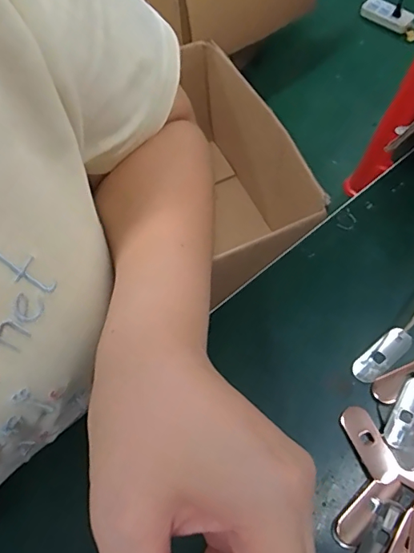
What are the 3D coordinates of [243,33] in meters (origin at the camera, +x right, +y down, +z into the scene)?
(0.098, -0.644, 1.284)

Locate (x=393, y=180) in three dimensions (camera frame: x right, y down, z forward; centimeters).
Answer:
(15.7, -8.0, 39.4)

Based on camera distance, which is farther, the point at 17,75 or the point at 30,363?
the point at 30,363

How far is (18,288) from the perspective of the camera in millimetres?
199

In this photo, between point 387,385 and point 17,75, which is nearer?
point 17,75

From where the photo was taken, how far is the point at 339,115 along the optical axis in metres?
1.330

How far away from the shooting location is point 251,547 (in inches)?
5.09

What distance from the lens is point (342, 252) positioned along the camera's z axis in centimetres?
37.0

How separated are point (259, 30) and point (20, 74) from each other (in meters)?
1.252

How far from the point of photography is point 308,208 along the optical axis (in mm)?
881

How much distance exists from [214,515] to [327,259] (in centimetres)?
26.5

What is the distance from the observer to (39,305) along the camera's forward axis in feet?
0.681

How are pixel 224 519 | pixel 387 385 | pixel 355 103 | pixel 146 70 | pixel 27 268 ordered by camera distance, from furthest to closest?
pixel 355 103 → pixel 387 385 → pixel 146 70 → pixel 27 268 → pixel 224 519

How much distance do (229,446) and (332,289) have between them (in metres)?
0.234

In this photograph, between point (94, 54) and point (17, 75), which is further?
point (94, 54)

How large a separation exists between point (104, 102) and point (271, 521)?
0.692ft

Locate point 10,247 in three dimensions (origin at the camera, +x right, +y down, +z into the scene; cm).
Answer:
(-7.8, -1.1, 19.3)

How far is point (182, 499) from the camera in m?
0.137

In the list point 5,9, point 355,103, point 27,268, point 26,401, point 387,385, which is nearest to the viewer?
point 5,9

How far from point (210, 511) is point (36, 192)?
0.464 feet

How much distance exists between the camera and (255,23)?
126.7 cm

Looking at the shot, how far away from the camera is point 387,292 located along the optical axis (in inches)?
13.71

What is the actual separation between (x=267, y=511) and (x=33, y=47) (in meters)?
0.183
